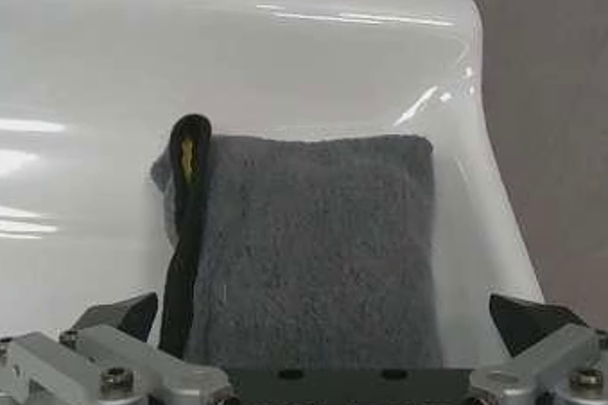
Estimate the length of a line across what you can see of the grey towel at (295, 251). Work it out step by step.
Actual span: about 7.4 cm
Opposite edges: (199, 251), (429, 251)
Apparent span = 429 - 199 = 230 px
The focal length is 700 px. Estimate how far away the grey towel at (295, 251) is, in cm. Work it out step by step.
Distance = focal length * actual span / apparent span = 700 * 7.4 / 230 = 22.5 cm
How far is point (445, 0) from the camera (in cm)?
29.2
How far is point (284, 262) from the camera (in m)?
0.21
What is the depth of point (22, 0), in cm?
26.7
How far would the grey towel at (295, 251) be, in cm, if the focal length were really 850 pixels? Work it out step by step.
Distance = focal length * actual span / apparent span = 850 * 7.4 / 230 = 27.3 cm
